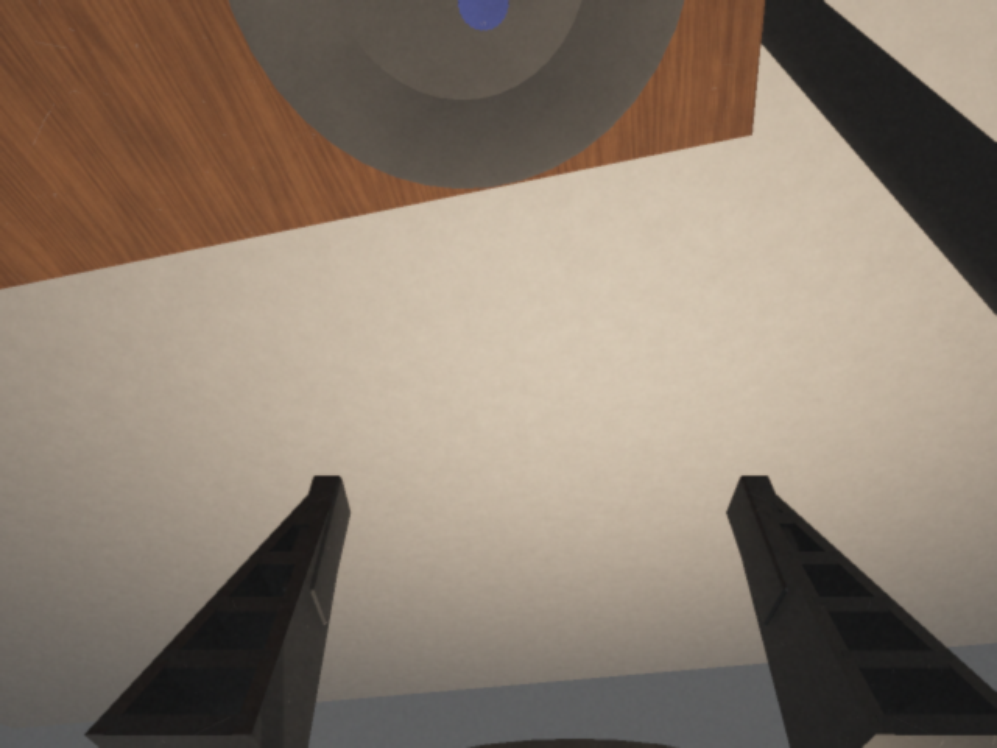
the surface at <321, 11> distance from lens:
30 centimeters
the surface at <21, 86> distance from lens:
33 centimeters
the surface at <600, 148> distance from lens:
36 centimeters
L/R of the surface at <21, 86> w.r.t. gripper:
Left
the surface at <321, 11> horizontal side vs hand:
Left
